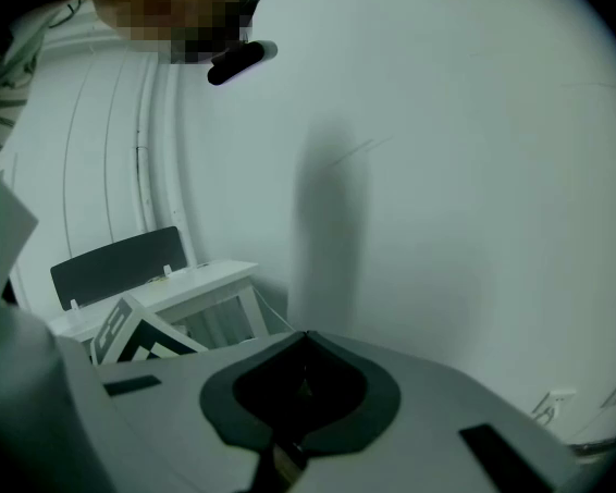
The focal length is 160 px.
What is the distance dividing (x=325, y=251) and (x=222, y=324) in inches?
34.63

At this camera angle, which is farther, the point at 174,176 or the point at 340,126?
the point at 174,176

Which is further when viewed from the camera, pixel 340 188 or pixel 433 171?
pixel 340 188

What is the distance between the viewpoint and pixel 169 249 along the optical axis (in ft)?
2.388

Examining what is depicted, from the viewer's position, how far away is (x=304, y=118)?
37.8cm

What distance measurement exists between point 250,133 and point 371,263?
0.624 m

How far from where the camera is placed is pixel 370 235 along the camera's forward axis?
347 mm

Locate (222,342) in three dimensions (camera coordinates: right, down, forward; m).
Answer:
(-0.545, 0.603, 0.884)

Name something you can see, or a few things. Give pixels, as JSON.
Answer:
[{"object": "dark monitor", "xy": [120, 263]}]

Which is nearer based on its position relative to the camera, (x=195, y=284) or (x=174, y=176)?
(x=195, y=284)

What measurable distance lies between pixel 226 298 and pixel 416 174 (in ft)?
1.750

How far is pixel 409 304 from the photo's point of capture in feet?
1.042

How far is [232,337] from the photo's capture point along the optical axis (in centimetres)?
93.4

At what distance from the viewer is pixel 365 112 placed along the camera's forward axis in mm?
276

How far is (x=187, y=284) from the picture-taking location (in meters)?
0.419

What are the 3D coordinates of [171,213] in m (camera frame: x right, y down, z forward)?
(-0.769, -0.193, 0.773)

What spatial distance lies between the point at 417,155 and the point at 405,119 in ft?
0.234

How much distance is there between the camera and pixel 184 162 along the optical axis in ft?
2.878
